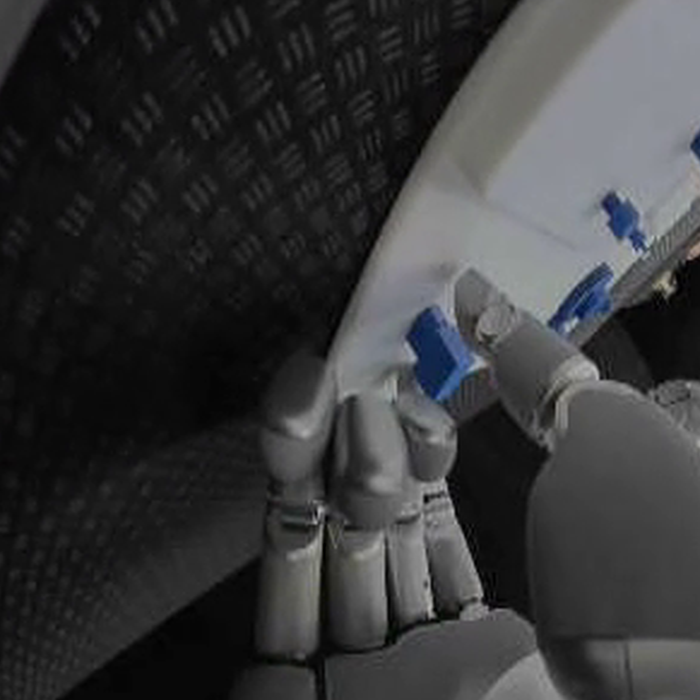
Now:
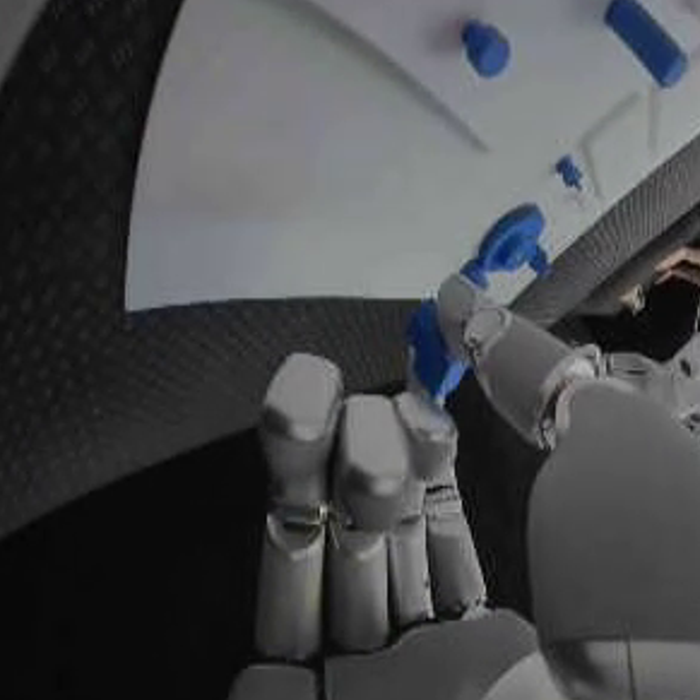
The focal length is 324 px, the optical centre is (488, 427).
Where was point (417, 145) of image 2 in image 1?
[538, 263]
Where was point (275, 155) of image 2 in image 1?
[445, 302]
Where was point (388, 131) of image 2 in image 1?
[523, 261]
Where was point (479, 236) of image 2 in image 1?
[562, 296]
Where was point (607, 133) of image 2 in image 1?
[668, 201]
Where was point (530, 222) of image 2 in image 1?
[603, 280]
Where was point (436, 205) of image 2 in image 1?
[539, 294]
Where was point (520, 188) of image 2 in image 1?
[597, 258]
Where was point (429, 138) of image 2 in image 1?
[547, 255]
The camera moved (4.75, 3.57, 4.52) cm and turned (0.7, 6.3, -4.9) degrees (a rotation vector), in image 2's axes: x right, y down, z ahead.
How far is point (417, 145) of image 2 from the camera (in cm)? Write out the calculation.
Same point in image 1: (538, 263)
Lens distortion: too large to triangulate
Depth by eye ≈ 12.5 cm
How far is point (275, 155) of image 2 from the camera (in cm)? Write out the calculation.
Same point in image 1: (445, 302)
Lens distortion: too large to triangulate
Depth by eye ≈ 8.6 cm
